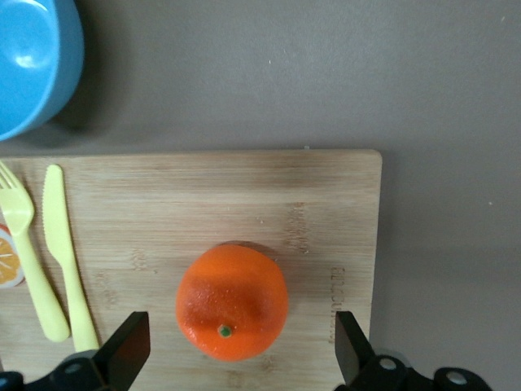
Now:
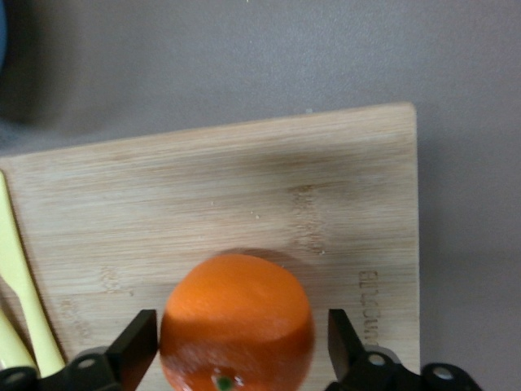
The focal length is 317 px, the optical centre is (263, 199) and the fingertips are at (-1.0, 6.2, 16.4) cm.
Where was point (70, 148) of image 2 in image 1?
[120, 156]
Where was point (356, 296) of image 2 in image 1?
[328, 285]
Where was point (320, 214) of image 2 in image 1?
[307, 224]
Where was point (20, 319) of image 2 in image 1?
[60, 286]
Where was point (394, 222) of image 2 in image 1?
[359, 234]
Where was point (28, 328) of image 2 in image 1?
[66, 293]
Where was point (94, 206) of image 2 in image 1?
[134, 202]
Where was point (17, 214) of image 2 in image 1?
[69, 202]
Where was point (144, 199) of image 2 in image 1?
[175, 201]
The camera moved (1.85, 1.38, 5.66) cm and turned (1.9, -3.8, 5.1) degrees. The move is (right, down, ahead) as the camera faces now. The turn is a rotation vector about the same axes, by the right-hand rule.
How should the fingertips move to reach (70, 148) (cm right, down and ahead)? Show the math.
Same point in image 1: (120, 156)
Lens distortion: small
With the camera's turn undone = (120, 156) rotated by (-1.9, 3.8, -5.1) degrees = (142, 179)
Shift in x = 142 - 70 = 72 px
Pixels from centre = 142 - 263 = -121 px
Depth = (focal length × move right - pixels from centre × move ahead) / shift = (317 × 1.85 - (-121) × 5.66) / 72 = (586.45 - (-684.86)) / 72 = 1271.31 / 72 = 17.7 cm
Right of the camera = (x - centre x) × depth / focal length = (70 - 263) × 17.7 / 317 = -10.8 cm
Down from the camera = (y - centre y) × depth / focal length = (148 - 199) × 17.7 / 317 = -2.8 cm
Offset = (right, down, depth) - fingertips = (-10.8, -2.8, 17.7) - (-1.0, 6.2, 16.4) = (-9.8, -9.0, 1.3) cm
Between the fingers? no
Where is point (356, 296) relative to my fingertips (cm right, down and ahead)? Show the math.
Same point in image 1: (328, 285)
Lens distortion: small
With the camera's turn undone = (328, 285) rotated by (-1.9, 3.8, -5.1) degrees = (359, 291)
Shift in y = 291 - 296 = -5 px, too small to triangulate
Depth ≈ 17.1 cm
Right of the camera = (x - centre x) × depth / focal length = (356 - 263) × 17.1 / 317 = 5.0 cm
Down from the camera = (y - centre y) × depth / focal length = (296 - 199) × 17.1 / 317 = 5.2 cm
Offset = (right, down, depth) - fingertips = (5.0, 5.2, 17.1) - (-1.0, 6.2, 16.4) = (6.0, -1.0, 0.7) cm
Between the fingers? no
